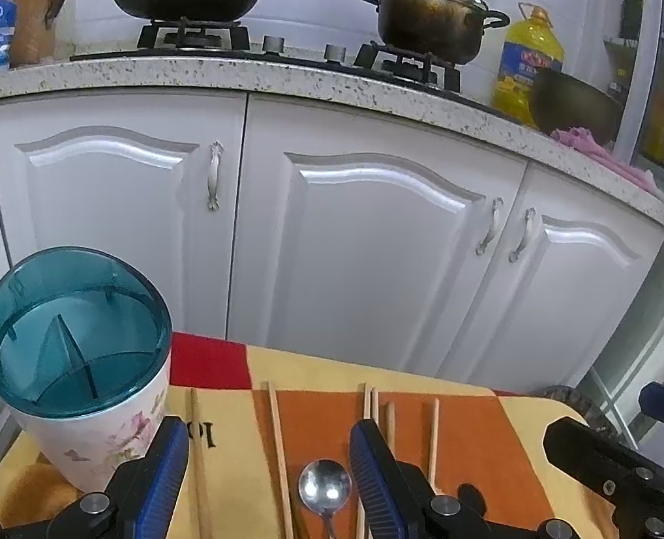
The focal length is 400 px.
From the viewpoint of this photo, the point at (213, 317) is 706 millimetres away.
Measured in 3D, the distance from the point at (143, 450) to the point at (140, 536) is 181 millimetres.
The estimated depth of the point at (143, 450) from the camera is 212 millimetres.
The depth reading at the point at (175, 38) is 676 millimetres.
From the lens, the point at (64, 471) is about 194 millimetres away.
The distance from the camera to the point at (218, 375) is 348 millimetres.
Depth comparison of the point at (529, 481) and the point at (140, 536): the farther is the point at (529, 481).
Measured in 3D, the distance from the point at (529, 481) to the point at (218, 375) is 318 millimetres.
